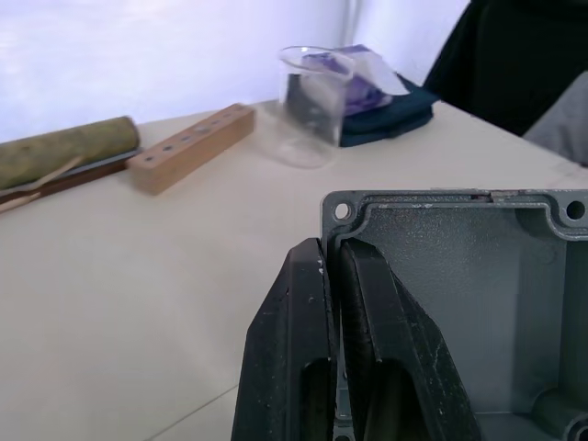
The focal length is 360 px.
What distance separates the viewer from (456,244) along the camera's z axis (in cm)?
10.4

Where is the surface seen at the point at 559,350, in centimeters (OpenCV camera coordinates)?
(8.1, 4.0, 10.8)

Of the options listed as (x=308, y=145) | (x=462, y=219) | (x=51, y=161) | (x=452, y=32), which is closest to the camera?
(x=462, y=219)

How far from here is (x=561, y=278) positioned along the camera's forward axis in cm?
10.6

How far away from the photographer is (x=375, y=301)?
0.215ft

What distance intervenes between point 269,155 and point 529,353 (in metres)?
0.395

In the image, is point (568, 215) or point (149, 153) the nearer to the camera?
point (568, 215)

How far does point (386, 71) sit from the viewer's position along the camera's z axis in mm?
509

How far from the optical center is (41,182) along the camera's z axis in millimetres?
349

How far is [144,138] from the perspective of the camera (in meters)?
0.447

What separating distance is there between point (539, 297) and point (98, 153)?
409 millimetres

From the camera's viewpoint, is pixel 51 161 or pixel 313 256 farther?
pixel 51 161

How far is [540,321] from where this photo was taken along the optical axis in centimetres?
10.8

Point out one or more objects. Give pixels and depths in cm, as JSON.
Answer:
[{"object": "lid", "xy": [460, 302], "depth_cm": 10.7}]

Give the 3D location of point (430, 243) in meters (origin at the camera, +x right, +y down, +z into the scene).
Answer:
(0.039, 0.007, 0.104)

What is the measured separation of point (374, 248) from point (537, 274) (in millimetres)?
60

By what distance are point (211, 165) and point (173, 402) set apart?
283 mm

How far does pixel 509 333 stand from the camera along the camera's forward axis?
10.8 centimetres
